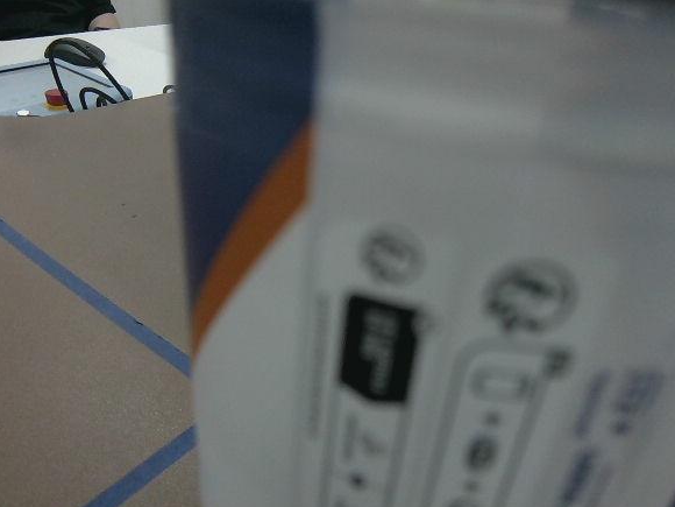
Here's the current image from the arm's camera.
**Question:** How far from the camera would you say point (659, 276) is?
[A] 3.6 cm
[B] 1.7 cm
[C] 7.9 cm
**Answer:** [C]

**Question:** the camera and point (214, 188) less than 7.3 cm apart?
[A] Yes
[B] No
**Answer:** [B]

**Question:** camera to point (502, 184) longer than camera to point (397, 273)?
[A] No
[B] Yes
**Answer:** [A]

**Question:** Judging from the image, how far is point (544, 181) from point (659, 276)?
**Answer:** 2.4 cm

